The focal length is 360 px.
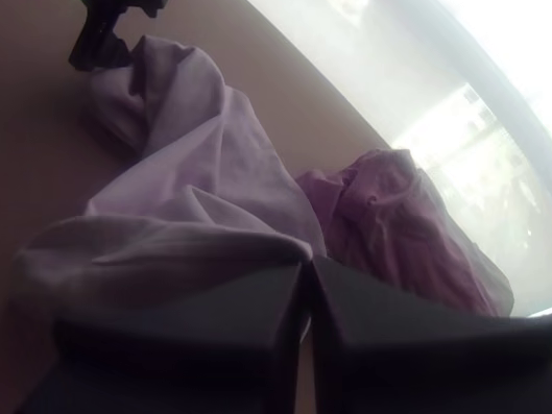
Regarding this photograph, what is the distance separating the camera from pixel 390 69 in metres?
0.68

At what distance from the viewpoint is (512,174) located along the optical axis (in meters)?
0.63

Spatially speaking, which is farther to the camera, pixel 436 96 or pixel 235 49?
pixel 436 96

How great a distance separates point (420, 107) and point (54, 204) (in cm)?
67.7

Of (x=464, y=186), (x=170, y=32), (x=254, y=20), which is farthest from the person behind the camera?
(x=464, y=186)

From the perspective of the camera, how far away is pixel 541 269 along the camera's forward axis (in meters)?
0.68

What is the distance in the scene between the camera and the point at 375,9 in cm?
62.1

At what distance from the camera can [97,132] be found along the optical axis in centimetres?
34.1

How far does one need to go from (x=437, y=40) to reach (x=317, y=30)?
0.862 ft

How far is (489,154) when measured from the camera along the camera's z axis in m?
0.65

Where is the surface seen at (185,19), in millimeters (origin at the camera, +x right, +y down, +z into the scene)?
(-144, -279, 477)

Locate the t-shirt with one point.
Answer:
(194, 181)

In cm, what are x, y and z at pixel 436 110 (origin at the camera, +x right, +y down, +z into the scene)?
(33.1, -19.8, 67.0)

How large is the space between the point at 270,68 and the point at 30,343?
1.570 ft

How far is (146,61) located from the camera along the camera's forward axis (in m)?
0.30

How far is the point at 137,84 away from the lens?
1.021ft

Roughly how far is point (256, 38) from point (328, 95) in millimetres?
153

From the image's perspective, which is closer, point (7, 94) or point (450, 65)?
point (7, 94)
